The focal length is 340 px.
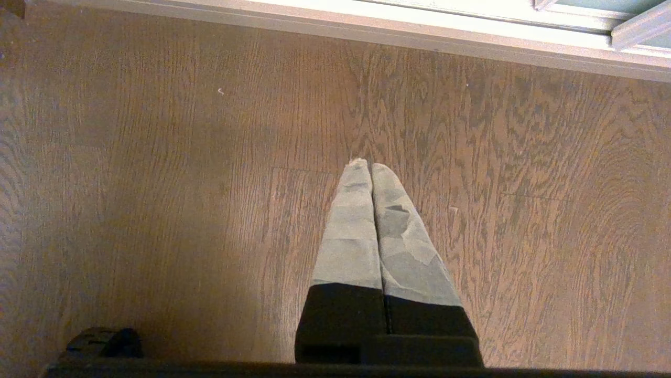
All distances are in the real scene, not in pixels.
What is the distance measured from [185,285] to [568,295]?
68.3cm

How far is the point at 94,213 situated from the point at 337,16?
0.518 meters

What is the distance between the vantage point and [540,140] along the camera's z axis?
1.926 ft

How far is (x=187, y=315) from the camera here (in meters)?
0.585

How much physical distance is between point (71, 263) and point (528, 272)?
2.631 feet

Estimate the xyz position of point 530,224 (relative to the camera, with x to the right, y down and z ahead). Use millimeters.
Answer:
(341, 63, 598)

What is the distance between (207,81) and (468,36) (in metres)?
0.426

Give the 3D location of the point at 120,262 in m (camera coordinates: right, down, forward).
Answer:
(-0.375, 0.126, 0.576)

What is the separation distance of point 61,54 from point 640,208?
3.406ft

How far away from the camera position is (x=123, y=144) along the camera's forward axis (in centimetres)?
56.6

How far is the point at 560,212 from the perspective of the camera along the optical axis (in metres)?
0.598

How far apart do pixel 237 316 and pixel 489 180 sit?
49.9cm

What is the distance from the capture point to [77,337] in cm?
50.7

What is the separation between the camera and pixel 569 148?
591 millimetres

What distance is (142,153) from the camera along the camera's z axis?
568 millimetres

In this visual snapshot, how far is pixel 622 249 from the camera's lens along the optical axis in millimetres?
607

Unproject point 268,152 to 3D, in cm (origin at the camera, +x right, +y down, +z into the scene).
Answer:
(-11.8, -6.3, 57.4)

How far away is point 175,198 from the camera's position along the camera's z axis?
0.573m
